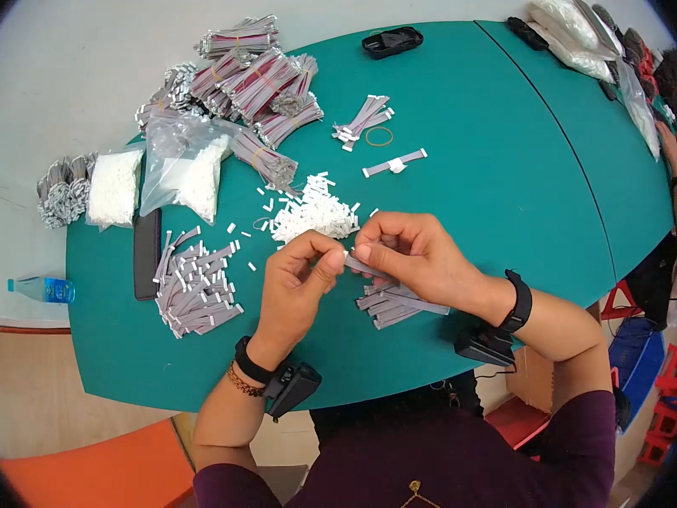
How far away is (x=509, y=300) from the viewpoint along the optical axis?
0.207 m

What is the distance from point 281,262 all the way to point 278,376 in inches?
4.54

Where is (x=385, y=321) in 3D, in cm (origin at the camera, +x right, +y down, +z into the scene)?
(5.5, 7.8, 29.4)

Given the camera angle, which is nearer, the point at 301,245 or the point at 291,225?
the point at 301,245

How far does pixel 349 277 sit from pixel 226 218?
7.79 inches

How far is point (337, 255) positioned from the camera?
0.232m

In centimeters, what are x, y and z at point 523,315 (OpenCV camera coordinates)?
(17.7, 6.0, 19.8)

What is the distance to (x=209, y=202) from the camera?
338mm

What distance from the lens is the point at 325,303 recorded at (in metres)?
0.301

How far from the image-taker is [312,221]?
1.051 feet

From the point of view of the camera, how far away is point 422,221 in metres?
0.209

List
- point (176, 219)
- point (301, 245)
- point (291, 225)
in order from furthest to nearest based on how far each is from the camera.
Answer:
point (176, 219)
point (291, 225)
point (301, 245)

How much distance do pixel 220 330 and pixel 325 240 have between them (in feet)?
0.718

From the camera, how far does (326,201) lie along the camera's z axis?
32.6 cm

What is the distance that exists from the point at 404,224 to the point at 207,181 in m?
0.275

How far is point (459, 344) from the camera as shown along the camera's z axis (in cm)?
23.4

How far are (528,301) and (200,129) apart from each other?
472 mm

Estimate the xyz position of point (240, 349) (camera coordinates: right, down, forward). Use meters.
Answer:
(-0.105, 0.104, 0.253)

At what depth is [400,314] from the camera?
0.292 metres

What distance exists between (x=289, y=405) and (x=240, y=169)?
327 millimetres

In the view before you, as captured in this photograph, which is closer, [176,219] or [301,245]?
[301,245]

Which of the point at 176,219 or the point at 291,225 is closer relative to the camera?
the point at 291,225

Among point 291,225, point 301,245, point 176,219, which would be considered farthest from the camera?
point 176,219
